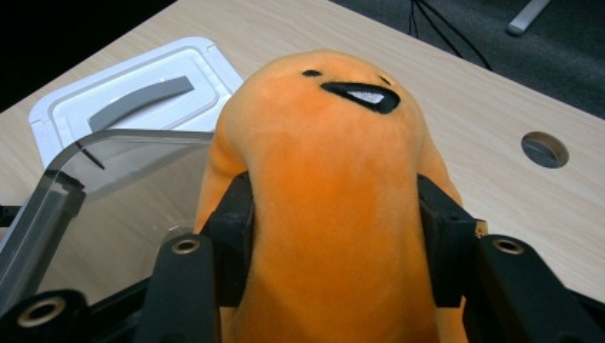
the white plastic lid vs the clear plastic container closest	The clear plastic container.
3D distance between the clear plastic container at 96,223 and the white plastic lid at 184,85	18.5 centimetres.
